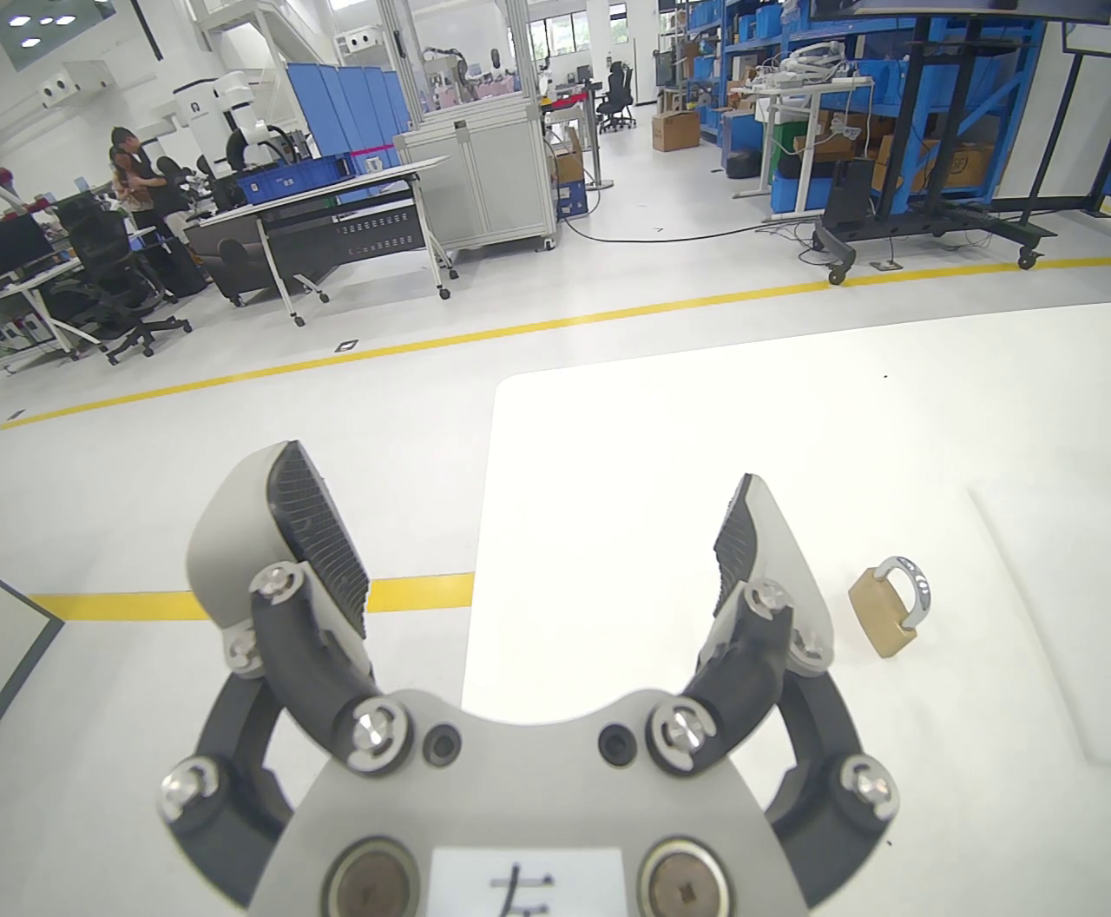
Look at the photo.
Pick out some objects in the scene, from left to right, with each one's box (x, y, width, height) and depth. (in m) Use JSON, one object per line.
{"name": "black office chair", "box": [56, 194, 136, 171], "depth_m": 3.055}
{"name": "blue plastic bin", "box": [237, 154, 120, 49], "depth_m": 2.471}
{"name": "white folding table", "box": [463, 305, 648, 612], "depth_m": 0.371}
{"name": "cardboard box", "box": [552, 127, 32, 58], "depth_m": 3.421}
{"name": "blue plastic bin", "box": [557, 180, 31, 38], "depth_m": 3.578}
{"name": "black office chair", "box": [597, 62, 39, 70], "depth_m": 5.734}
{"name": "cardboard box", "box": [653, 111, 47, 41], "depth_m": 4.979}
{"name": "white folding table", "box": [733, 76, 141, 146], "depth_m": 2.563}
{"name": "blue plastic bin", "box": [738, 15, 18, 27], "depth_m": 3.735}
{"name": "blue plastic bin", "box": [755, 3, 27, 36], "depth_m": 3.142}
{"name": "blue plastic bin", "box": [771, 172, 62, 41], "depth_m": 2.730}
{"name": "black rolling display stand", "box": [814, 16, 241, 269], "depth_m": 1.964}
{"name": "brass padlock", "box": [849, 557, 81, 101], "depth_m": 0.238}

